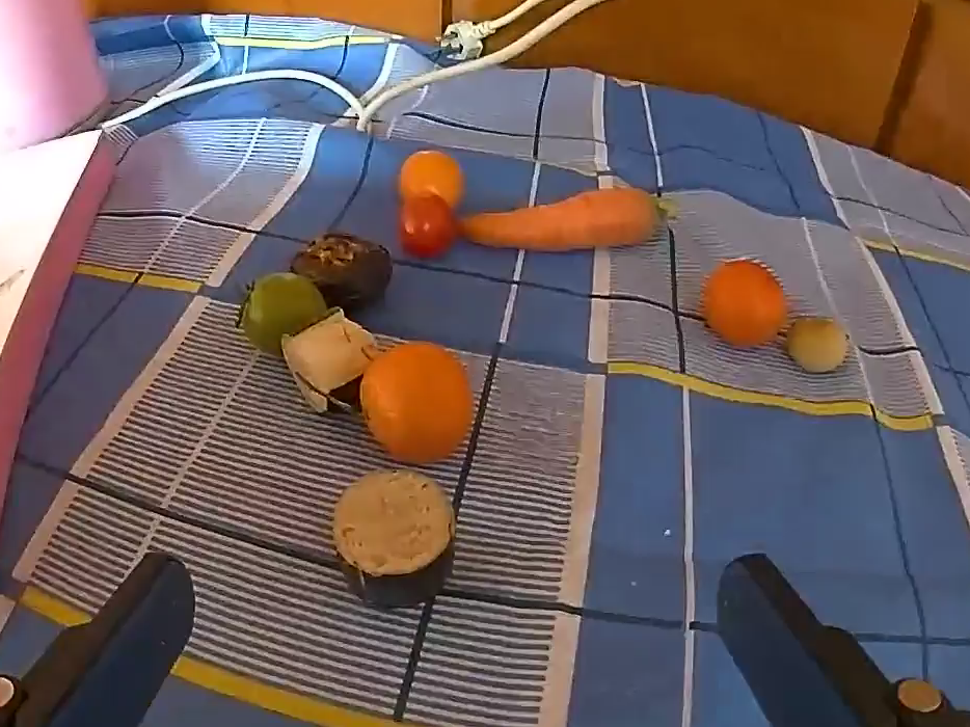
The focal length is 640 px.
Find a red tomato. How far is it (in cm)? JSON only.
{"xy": [424, 221], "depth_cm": 28.9}
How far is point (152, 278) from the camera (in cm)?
27.6
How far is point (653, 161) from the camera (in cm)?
37.4
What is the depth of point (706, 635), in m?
0.171
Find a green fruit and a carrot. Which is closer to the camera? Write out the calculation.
Green fruit: pixel (279, 305), depth ≈ 23.3 cm
Carrot: pixel (609, 216), depth ≈ 29.7 cm
Depths: 23.3 < 29.7
Closer to the camera: green fruit
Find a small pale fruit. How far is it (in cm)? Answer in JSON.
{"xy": [816, 343], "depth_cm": 24.8}
